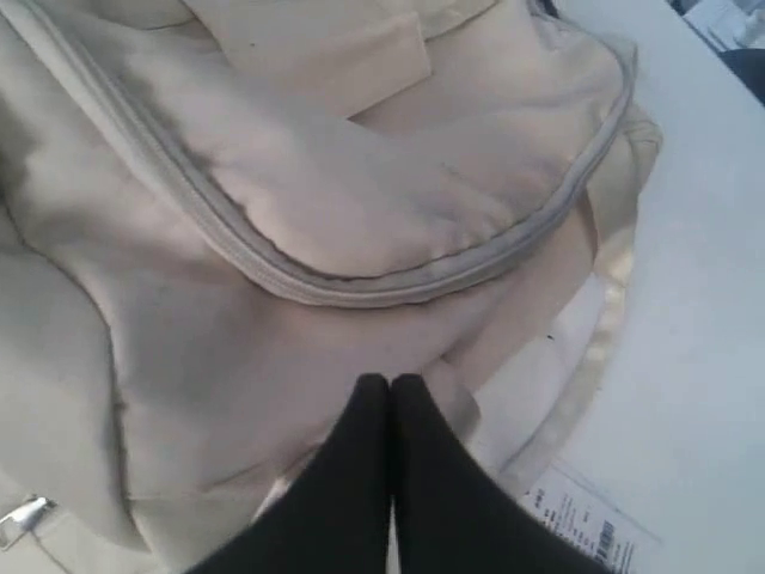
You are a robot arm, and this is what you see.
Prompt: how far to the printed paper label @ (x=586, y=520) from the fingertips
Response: 32.3 cm

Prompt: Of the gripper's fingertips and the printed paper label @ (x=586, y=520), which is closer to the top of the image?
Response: the gripper's fingertips

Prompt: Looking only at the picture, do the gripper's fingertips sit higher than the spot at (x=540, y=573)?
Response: yes

